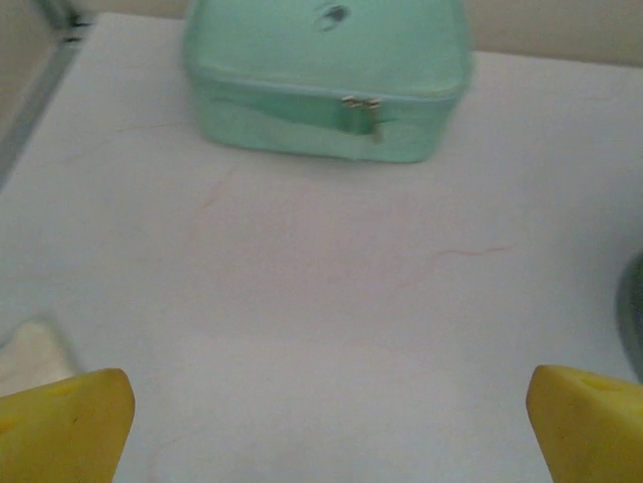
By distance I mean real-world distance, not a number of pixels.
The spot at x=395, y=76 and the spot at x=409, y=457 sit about 29.3 cm from each other.
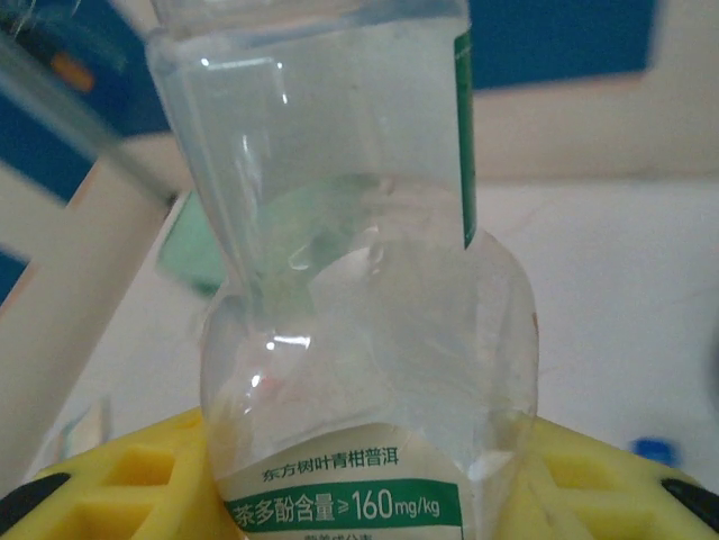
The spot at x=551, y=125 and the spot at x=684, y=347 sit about 25.9 cm from each other.
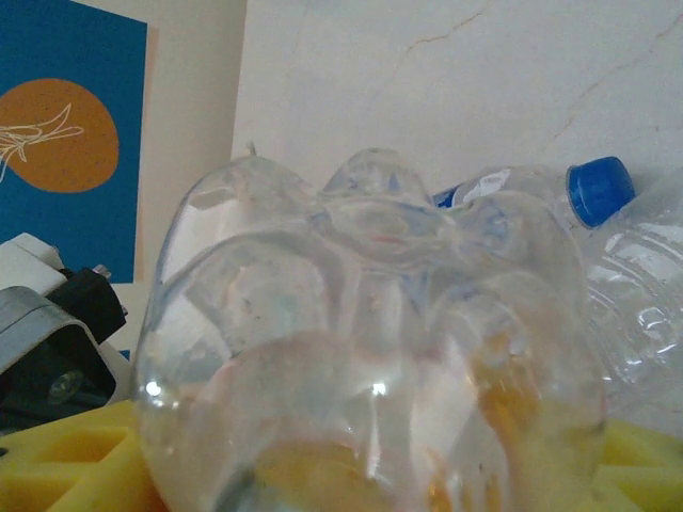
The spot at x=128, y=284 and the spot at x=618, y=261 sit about 71.7 cm from each other.
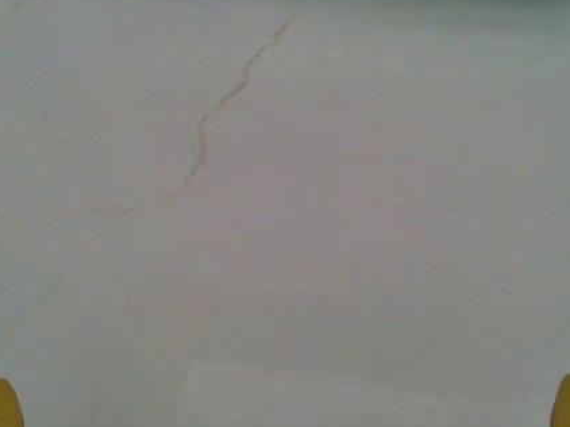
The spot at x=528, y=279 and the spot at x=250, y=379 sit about 9.0 cm from each other.
